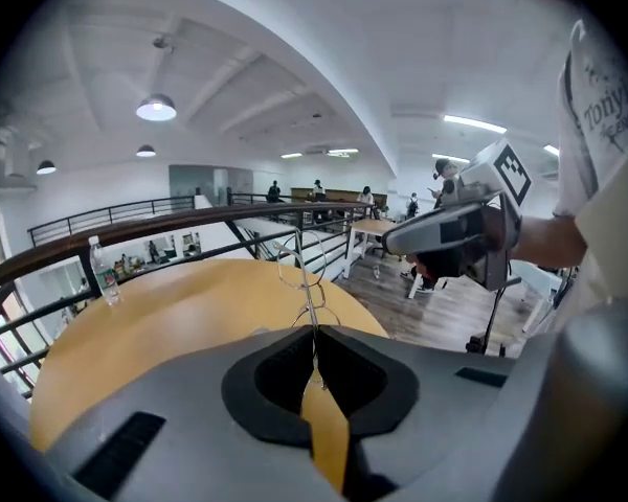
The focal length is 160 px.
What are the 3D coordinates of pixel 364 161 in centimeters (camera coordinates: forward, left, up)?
(548.7, -197.6, 348.0)

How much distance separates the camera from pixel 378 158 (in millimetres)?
3414

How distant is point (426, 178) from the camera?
471.9 centimetres

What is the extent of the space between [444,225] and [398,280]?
2366 mm

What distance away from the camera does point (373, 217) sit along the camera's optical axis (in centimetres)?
323.9

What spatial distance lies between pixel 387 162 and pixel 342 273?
337.8cm

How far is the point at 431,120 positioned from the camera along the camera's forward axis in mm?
2714

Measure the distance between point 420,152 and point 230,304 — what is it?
6992 millimetres

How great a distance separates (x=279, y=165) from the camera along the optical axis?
6.522 m

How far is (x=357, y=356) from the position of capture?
2.60 inches

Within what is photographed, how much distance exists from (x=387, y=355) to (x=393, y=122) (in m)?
5.342

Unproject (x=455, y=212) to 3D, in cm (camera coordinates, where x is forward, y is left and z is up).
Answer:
(11.7, -13.3, 3.5)

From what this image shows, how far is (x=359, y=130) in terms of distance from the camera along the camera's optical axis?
203.4cm

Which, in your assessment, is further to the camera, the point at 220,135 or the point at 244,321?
the point at 220,135

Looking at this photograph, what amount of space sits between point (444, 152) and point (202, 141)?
8.467 meters

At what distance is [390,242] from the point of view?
0.491 feet

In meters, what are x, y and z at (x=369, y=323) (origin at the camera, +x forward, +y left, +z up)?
(0.419, -0.161, -0.210)

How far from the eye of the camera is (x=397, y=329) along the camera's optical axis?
1297 mm

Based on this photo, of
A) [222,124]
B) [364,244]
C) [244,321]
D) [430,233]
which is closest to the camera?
[430,233]

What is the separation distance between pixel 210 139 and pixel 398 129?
6.300 metres

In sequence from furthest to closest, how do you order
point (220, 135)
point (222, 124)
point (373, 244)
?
point (220, 135) > point (222, 124) > point (373, 244)

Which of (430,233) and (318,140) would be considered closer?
(430,233)

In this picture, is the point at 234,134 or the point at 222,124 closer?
the point at 222,124
